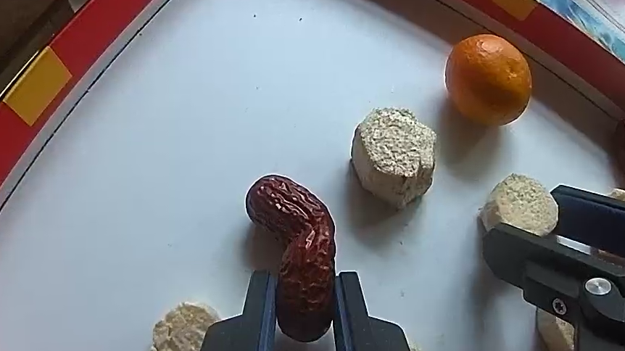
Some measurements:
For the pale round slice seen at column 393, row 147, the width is thirty millimetres.
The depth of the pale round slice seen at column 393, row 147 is one hundred thirty-four millimetres.
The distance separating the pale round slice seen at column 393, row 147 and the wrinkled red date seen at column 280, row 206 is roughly thirty-nine millimetres.
